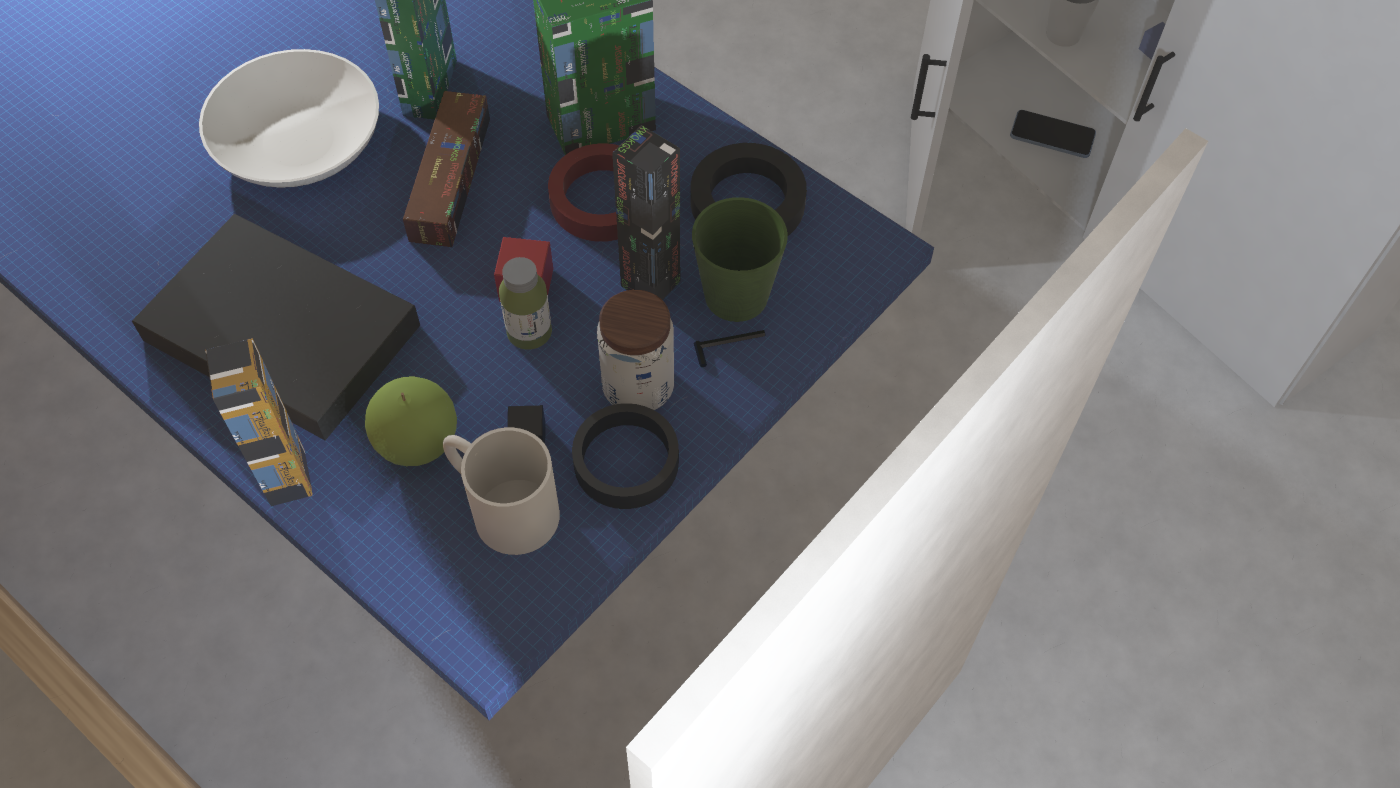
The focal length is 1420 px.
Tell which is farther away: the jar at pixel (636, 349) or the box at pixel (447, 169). the box
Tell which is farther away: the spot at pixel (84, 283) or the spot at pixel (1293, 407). the spot at pixel (1293, 407)
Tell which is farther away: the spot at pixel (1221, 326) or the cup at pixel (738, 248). the spot at pixel (1221, 326)
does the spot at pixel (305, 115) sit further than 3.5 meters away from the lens nope
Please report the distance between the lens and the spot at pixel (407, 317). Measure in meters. 1.31 meters
